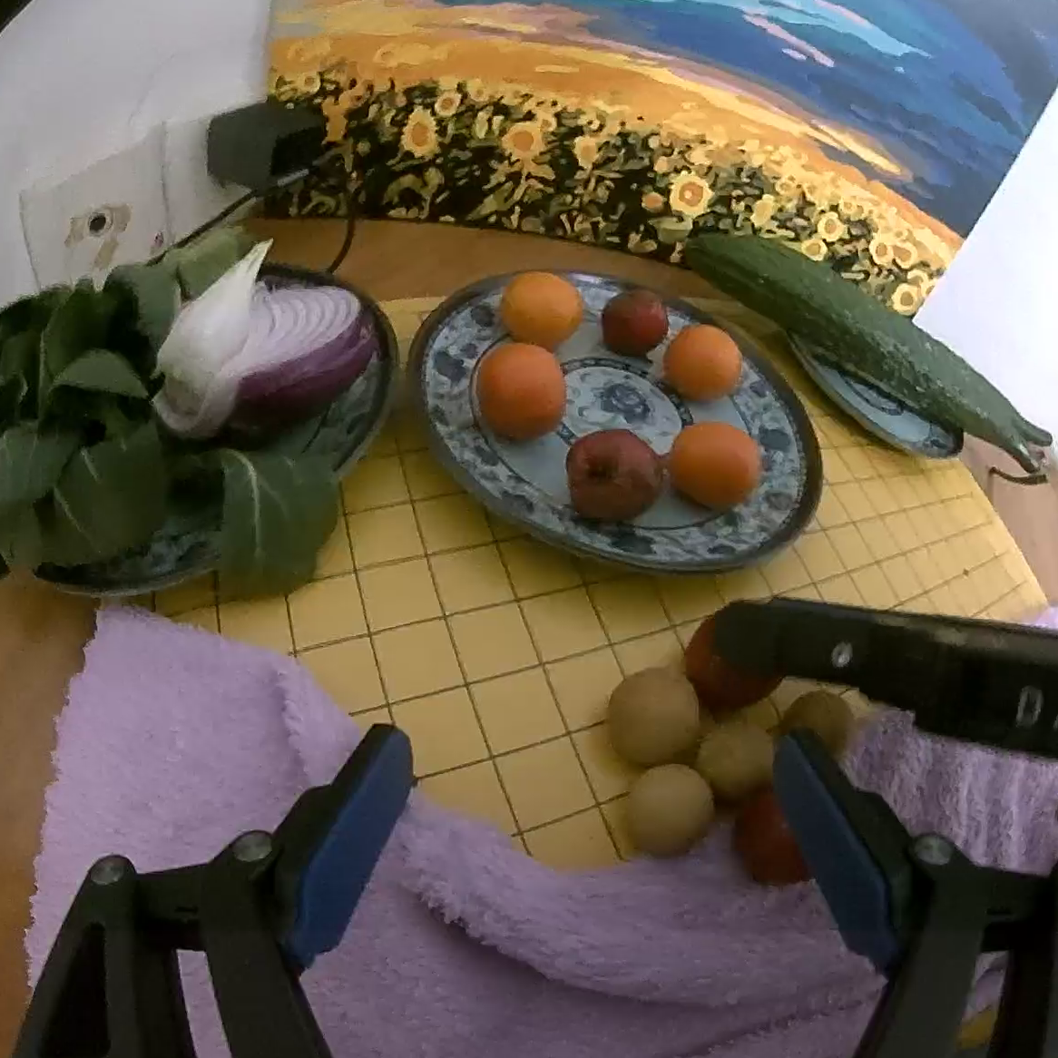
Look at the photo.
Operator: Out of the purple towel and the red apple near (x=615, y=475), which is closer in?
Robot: purple towel
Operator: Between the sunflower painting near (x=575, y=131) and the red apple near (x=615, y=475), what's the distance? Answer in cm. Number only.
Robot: 25.2
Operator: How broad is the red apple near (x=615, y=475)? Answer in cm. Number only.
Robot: 3.1
